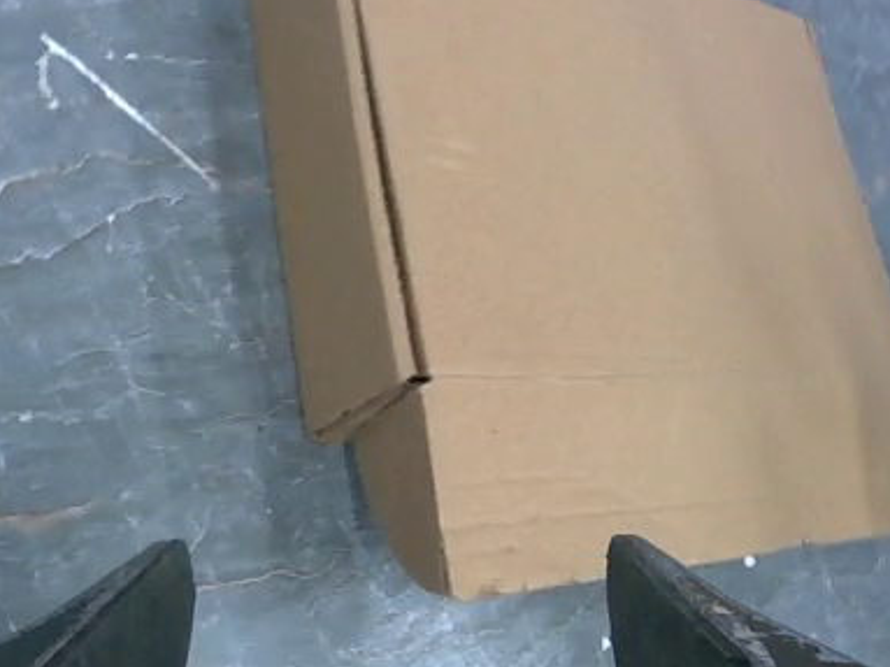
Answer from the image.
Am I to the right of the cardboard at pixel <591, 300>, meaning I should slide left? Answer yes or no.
No
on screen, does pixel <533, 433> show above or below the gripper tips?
Above
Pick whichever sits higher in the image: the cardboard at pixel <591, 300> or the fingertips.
The cardboard at pixel <591, 300>
